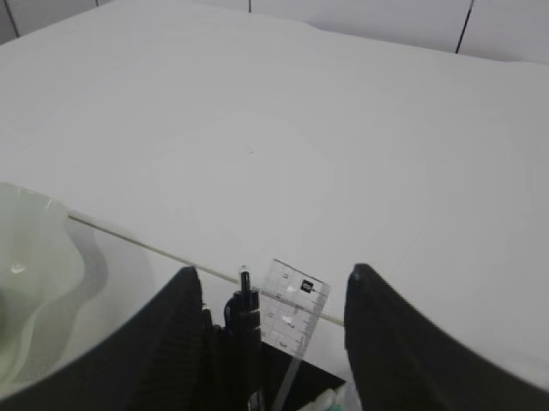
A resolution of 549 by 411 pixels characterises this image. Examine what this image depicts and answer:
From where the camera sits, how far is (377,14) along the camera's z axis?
74.6 cm

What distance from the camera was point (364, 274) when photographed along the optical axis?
108 mm

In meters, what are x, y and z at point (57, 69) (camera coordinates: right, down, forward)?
(-0.336, -0.184, 0.652)

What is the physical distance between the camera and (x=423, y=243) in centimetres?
38.3

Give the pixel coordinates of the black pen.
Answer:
[245, 313]

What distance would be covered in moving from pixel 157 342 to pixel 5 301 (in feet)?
1.05

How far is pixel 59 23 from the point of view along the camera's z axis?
0.81m

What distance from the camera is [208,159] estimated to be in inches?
18.77

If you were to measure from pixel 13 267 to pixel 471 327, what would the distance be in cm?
36.7

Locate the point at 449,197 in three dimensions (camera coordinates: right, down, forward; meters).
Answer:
(0.177, 0.008, 0.431)

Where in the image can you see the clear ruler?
[293,310]

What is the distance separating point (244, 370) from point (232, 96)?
1.502 feet

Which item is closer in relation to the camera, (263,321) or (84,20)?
(263,321)

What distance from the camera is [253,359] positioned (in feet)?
0.62

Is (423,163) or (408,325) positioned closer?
(408,325)

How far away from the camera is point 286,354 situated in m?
0.20

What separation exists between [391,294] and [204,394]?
12.6cm

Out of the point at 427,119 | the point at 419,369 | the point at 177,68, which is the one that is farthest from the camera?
the point at 177,68

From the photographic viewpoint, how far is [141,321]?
0.284 ft
